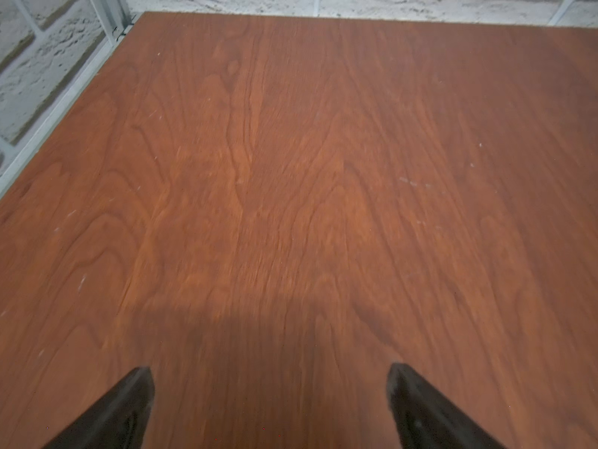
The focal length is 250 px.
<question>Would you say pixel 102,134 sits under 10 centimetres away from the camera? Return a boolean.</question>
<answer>false</answer>
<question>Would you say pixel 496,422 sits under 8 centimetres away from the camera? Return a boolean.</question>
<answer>false</answer>
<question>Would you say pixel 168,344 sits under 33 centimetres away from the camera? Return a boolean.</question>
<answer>true</answer>
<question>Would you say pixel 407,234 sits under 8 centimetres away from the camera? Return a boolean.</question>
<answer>false</answer>
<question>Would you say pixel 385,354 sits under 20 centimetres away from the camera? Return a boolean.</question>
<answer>true</answer>
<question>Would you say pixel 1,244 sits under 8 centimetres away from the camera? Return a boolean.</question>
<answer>false</answer>
